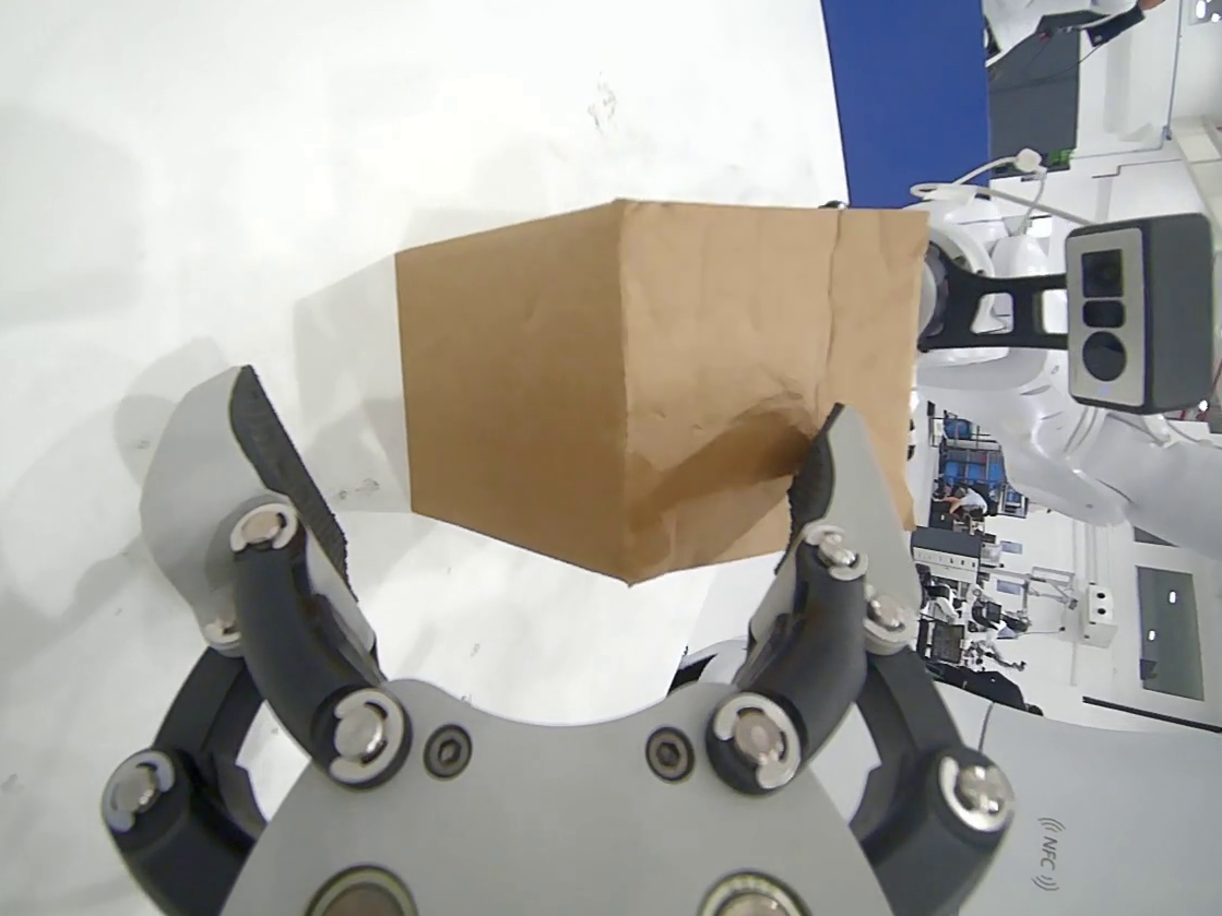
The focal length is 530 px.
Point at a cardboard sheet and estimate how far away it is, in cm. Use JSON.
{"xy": [621, 381], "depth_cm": 10.3}
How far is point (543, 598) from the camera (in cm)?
21.5
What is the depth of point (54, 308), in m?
0.097
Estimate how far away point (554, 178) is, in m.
0.207
